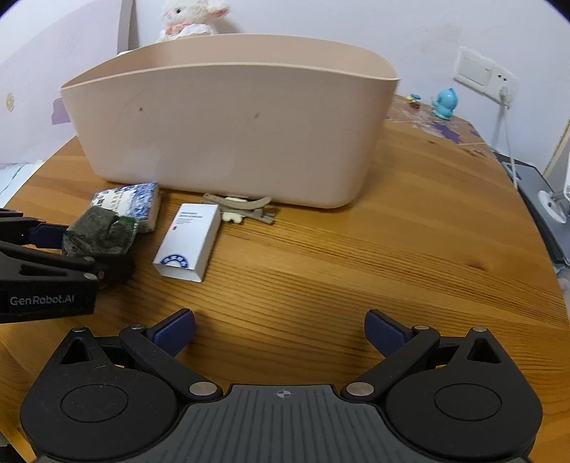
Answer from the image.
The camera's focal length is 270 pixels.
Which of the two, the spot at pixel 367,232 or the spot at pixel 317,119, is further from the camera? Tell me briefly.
The spot at pixel 367,232 is further away.
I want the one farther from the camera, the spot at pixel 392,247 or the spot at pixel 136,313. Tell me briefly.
The spot at pixel 392,247 sits farther back.
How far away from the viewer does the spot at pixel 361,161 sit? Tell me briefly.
17.6 centimeters from the camera.
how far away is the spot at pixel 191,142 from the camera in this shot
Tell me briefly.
Roughly 16.9 centimeters from the viewpoint.
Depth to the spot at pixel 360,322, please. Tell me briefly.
I'd estimate 16.2 centimeters.
